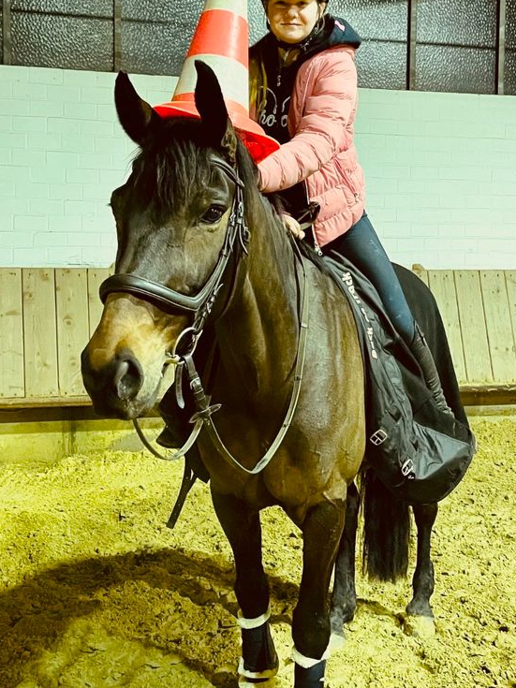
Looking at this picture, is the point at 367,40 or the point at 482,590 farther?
the point at 367,40

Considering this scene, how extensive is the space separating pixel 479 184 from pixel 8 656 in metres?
4.91

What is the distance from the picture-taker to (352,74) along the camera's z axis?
1.93 meters

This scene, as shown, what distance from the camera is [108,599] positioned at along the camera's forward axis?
278 centimetres

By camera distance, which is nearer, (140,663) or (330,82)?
(330,82)

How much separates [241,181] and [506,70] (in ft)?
17.6

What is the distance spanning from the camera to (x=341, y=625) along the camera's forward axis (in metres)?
2.58

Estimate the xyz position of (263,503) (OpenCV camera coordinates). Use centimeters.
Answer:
(2, 43, 190)

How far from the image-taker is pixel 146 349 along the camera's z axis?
1.31 meters

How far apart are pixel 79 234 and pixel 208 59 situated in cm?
356

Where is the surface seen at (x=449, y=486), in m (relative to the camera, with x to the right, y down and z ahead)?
(0.63, 0.47, 2.27)

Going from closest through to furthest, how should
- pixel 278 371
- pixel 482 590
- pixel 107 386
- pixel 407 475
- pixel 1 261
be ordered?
pixel 107 386
pixel 278 371
pixel 407 475
pixel 482 590
pixel 1 261

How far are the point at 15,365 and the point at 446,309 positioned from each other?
10.3 ft

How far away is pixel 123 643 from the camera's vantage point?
2473 millimetres

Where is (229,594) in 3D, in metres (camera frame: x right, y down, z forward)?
(-0.11, 1.02, 2.86)

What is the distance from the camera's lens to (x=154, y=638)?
2.51 m

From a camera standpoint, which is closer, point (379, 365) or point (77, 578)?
point (379, 365)

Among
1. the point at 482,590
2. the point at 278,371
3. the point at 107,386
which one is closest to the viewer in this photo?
the point at 107,386

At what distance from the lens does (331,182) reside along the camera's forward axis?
2.09m

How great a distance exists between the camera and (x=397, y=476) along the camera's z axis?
2.11 metres

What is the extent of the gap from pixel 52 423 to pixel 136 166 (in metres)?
3.52

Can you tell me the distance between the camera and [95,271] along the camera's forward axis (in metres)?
4.82

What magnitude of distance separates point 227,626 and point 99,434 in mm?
2371
